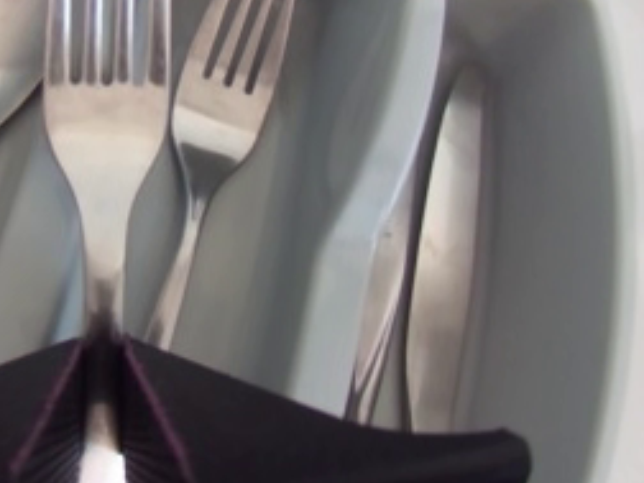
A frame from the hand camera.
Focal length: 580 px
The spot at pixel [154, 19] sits 105 millimeters from the camera.
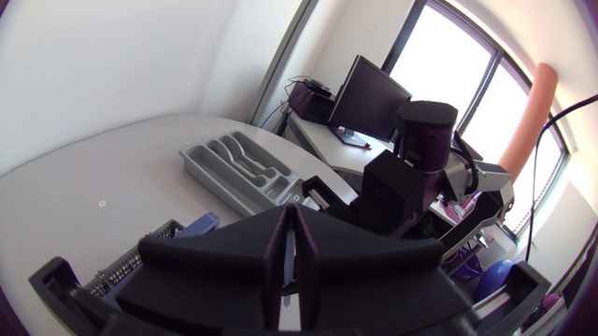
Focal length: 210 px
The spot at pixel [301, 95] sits 1392 millimeters from the camera.
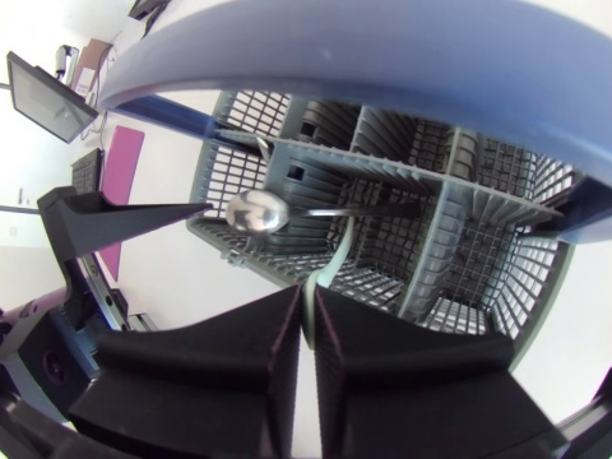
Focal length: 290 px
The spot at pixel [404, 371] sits 39 millimeters from the camera.
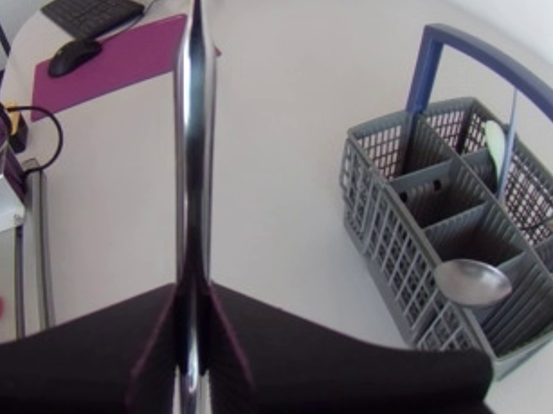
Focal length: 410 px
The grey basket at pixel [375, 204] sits 313 millimeters from the camera.
